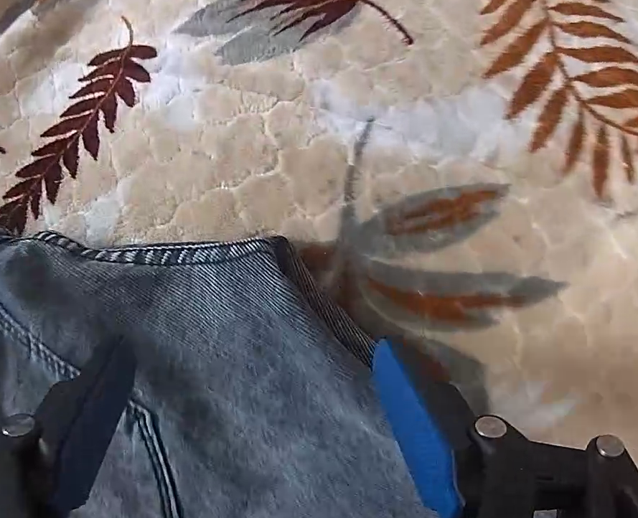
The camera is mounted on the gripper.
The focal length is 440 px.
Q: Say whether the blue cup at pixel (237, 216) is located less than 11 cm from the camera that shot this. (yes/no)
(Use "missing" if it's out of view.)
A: missing
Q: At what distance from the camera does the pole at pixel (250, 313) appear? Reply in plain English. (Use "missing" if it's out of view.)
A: missing
Q: Camera distance of the jeans at pixel (229, 331)? Reply in plain English. (Use "missing" if it's out of view.)
A: In camera coordinates, the jeans at pixel (229, 331) have a depth of 17.2 cm.
